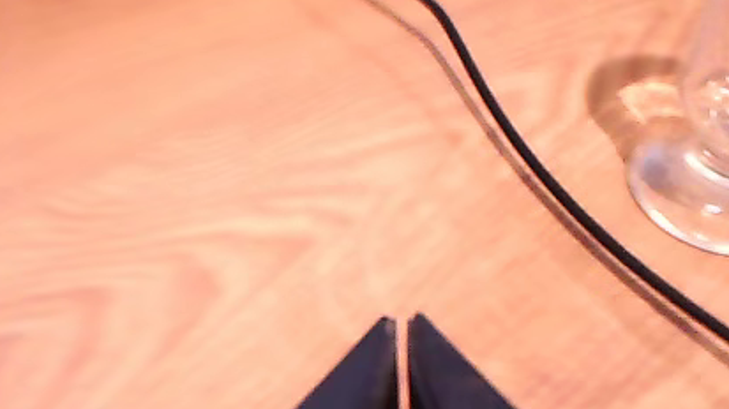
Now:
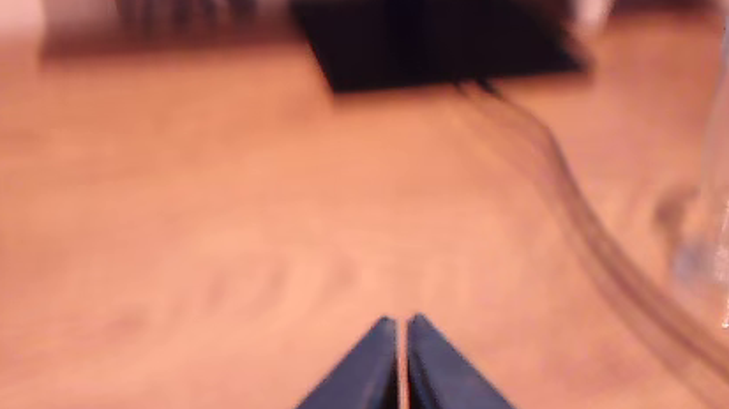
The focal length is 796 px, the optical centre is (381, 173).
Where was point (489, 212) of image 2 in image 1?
[377, 130]
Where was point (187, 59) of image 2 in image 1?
out of view
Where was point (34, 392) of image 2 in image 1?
out of view
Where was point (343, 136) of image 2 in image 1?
[137, 27]
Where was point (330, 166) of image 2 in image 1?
[128, 84]
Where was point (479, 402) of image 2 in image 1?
on the gripper
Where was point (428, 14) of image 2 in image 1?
out of view
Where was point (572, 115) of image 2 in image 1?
out of view
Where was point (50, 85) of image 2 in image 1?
out of view
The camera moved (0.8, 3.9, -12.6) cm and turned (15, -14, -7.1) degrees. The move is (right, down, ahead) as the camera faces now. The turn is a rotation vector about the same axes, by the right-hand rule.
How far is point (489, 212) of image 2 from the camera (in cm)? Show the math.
Match in image 1: (377, 130)
Lens distortion: small
Corrected for the turn = (377, 130) rotated by (-15, 14, 7.1) degrees = (570, 356)
Shift in y = 356 - 212 = 144 px
Pixels from centre = 356 - 173 = 183 px
Depth = (focal length * move down - pixels from centre * move ahead) / shift = (796 * 3.9 - 183 * (-12.6)) / 144 = (3104.4 - (-2305.8)) / 144 = 5410.2 / 144 = 37.6 cm
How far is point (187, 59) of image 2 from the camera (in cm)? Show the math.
Match in image 1: out of view, so can't triangulate
Estimated depth ~ 50.2 cm
